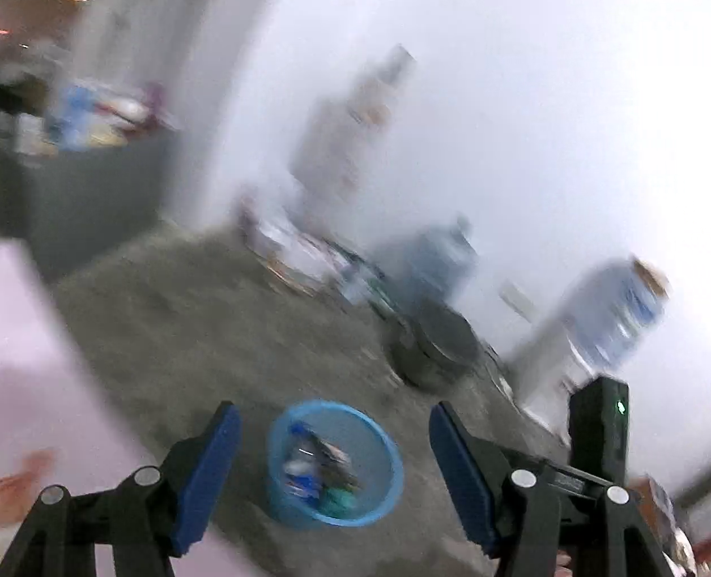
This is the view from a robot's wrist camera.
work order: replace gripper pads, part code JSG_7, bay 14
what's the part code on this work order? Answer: JSG_7
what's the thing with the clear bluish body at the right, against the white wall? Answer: a big water jug
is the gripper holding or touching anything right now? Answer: no, the gripper is open and isn't holding anything.
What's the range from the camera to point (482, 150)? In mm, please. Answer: 1199 millimetres
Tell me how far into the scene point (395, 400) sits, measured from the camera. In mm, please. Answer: 1002 millimetres
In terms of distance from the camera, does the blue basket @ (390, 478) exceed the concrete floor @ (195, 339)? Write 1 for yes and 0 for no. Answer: 0
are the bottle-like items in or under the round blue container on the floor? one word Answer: in
